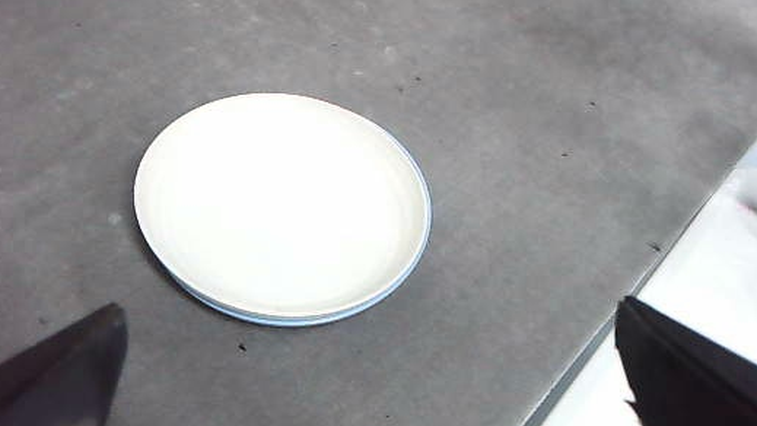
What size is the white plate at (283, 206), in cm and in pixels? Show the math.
Actual span ≈ 21.0 cm
Edge pixels: (136, 209), (429, 209)
Span in pixels = 429 − 136 = 293 px
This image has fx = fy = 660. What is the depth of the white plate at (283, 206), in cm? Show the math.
Depth = focal length × actual span / span in pixels = 660 × 21.0 / 293 = 47.3 cm
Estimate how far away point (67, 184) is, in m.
0.484
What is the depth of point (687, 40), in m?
0.713
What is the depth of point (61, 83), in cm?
54.9
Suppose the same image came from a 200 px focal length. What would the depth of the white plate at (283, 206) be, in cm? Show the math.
Depth = focal length × actual span / span in pixels = 200 × 21.0 / 293 = 14.3 cm
